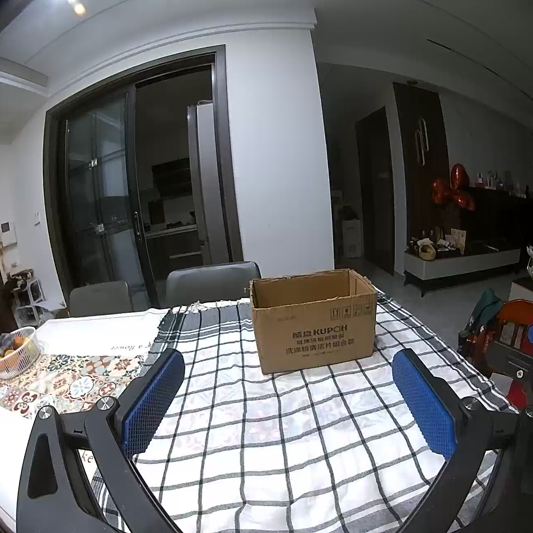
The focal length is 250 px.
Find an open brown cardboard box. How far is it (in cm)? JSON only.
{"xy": [314, 322], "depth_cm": 44.8}
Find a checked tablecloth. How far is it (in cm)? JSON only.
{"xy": [291, 431], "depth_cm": 34.3}
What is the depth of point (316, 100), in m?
1.331
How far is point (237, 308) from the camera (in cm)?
80.3
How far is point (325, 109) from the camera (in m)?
3.007
